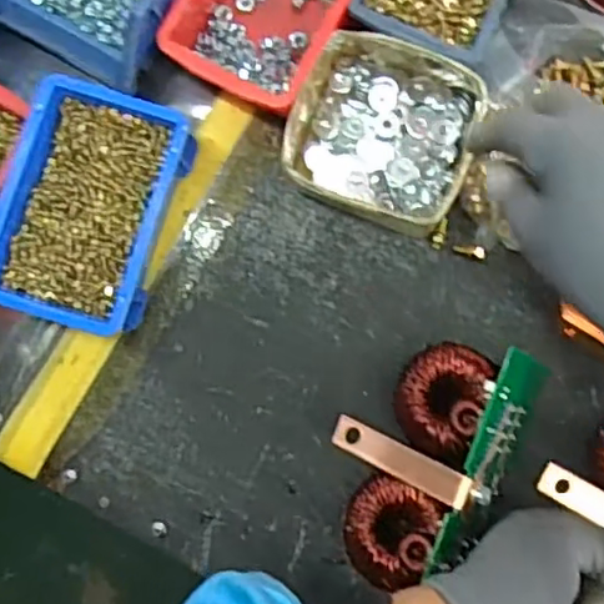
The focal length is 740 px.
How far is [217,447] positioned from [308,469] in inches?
2.46

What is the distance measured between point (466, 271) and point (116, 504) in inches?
10.92

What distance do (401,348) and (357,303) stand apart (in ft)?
0.139

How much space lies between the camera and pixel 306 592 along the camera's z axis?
1.616ft

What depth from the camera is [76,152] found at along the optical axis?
18.81 inches

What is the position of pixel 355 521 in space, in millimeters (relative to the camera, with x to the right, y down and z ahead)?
(33, 136, 470)

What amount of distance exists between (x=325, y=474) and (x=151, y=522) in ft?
0.383

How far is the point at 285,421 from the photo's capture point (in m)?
0.503

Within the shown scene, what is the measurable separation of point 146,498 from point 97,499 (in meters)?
0.031

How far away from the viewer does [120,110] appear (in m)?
0.472

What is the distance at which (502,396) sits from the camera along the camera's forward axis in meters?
0.417

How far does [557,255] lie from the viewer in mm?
326

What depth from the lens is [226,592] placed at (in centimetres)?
34.7

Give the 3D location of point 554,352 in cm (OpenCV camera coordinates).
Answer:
(17.0, 3.4, 49.2)

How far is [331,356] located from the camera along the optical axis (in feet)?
1.650

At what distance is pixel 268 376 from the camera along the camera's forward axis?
1.657 ft

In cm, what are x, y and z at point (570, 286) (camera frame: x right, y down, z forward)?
(11.9, -0.7, 32.2)

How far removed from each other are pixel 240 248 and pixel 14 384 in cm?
17.4
